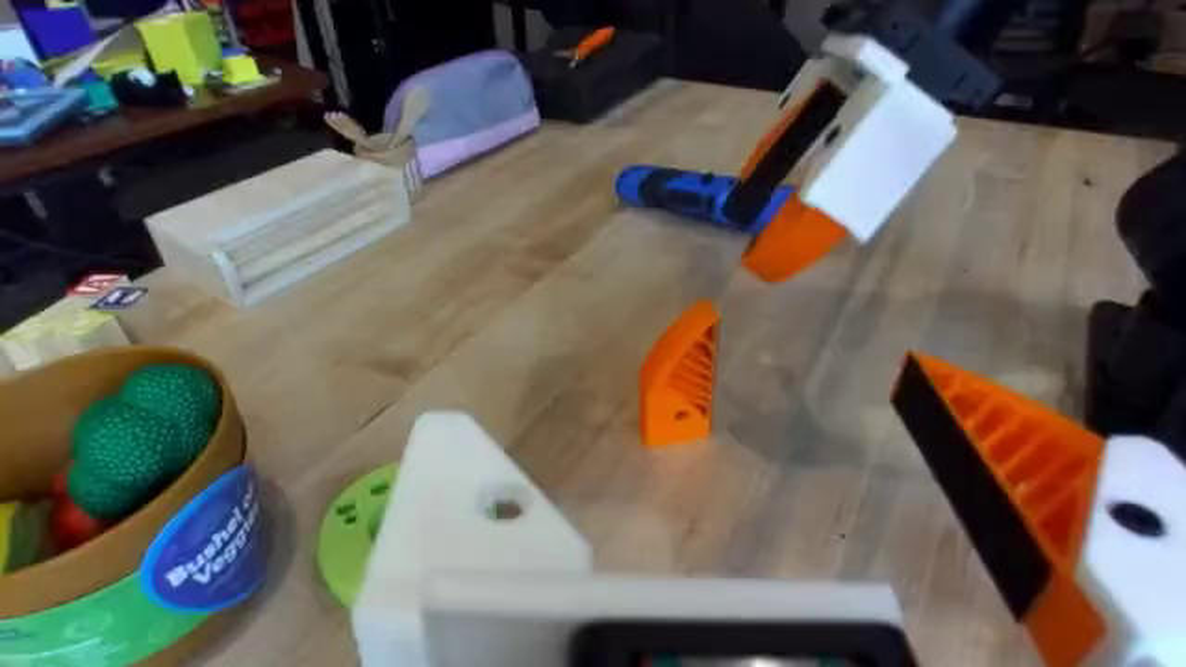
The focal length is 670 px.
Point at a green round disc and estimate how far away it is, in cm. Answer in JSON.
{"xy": [353, 521], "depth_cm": 34.6}
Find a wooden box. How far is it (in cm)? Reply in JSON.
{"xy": [245, 239], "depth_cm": 54.3}
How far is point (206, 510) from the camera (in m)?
0.27
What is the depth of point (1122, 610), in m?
0.09
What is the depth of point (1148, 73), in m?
1.47
